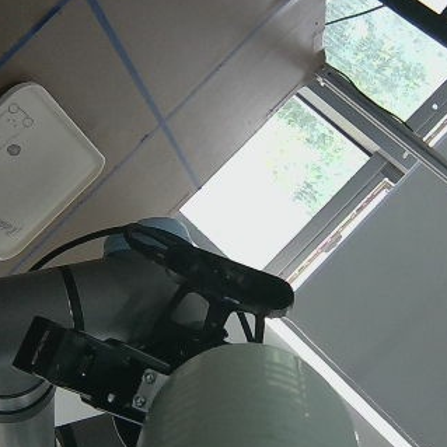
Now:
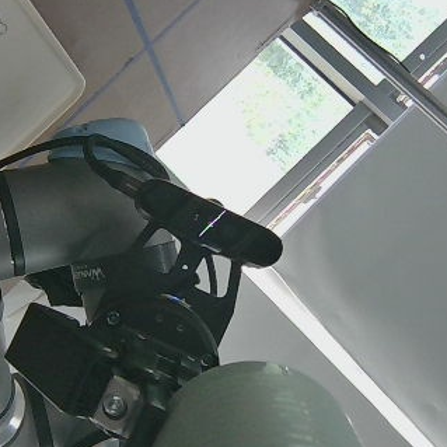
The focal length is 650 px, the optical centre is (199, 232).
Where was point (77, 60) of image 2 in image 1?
[97, 142]
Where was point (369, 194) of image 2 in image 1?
[388, 242]
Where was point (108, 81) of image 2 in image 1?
[126, 157]
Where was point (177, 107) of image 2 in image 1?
[192, 173]
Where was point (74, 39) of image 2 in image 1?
[93, 124]
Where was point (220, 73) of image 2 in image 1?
[232, 139]
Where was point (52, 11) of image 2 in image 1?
[72, 103]
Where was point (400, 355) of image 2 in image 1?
[426, 402]
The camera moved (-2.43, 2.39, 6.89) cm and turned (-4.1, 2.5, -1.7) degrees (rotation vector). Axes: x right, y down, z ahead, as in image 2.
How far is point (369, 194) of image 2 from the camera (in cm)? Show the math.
Match in image 1: (388, 242)
Lens distortion: small
Without the rotation = (388, 242) rotated by (4.1, -2.5, 1.7) degrees = (358, 201)
Shift in x = 358 − 369 = -11 px
Pixels from centre = 358 − 199 = 159 px
Depth = (focal length × move right − pixels from centre × move ahead) ÷ shift = (650 × (-2.43) − 159 × 6.89) ÷ (-11) = (-1579.5 − 1095.51) ÷ (-11) = -2675.01 ÷ (-11) = 243.2 cm
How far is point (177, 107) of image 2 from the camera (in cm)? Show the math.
Match in image 1: (192, 173)
Lens distortion: small
Without the rotation = (192, 173) rotated by (4.1, -2.5, 1.7) degrees = (166, 125)
Shift in y = 125 − 107 = 18 px
Pixels from centre = 125 − 232 = -107 px
Depth = (focal length × move down − pixels from centre × move ahead) ÷ shift = (650 × 2.39 − (-107) × 6.89) ÷ 18 = (1553.5 − (-737.23)) ÷ 18 = 2290.73 ÷ 18 = 127.3 cm
